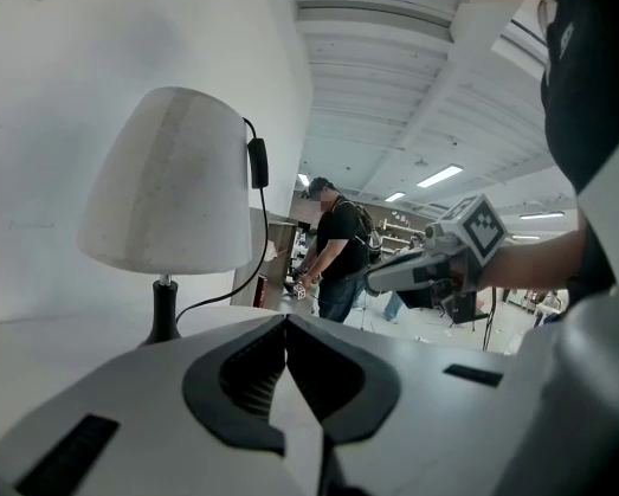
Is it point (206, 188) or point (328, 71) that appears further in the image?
point (328, 71)

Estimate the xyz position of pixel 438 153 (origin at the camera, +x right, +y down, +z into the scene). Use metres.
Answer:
(2.155, -1.465, 2.406)

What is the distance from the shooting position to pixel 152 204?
0.10 meters

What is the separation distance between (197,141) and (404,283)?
0.27m

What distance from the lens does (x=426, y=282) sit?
203 mm

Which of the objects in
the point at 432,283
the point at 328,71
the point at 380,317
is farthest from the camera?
the point at 380,317

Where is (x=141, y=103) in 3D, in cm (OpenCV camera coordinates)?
(-16.8, -14.6, 9.8)

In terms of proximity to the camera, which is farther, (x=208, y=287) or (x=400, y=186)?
(x=400, y=186)

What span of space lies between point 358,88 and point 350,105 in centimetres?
33.4

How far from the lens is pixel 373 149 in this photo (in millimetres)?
2928

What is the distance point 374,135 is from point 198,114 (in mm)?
3075

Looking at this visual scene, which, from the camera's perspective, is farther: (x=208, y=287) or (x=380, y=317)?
(x=380, y=317)

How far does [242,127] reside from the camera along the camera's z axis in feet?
0.54

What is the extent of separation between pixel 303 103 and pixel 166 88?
1.81 metres

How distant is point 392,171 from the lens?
3.54 metres

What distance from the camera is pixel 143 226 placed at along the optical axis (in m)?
0.10

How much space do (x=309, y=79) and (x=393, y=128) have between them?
4.711 ft

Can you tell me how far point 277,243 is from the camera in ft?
4.07

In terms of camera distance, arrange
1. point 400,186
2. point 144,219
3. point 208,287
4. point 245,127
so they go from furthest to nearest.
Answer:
1. point 400,186
2. point 208,287
3. point 245,127
4. point 144,219

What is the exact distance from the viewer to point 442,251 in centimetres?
21.4

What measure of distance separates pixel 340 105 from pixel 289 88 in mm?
1288

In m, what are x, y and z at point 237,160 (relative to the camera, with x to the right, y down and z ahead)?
(-0.073, -0.091, 0.161)

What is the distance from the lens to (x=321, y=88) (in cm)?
162.3
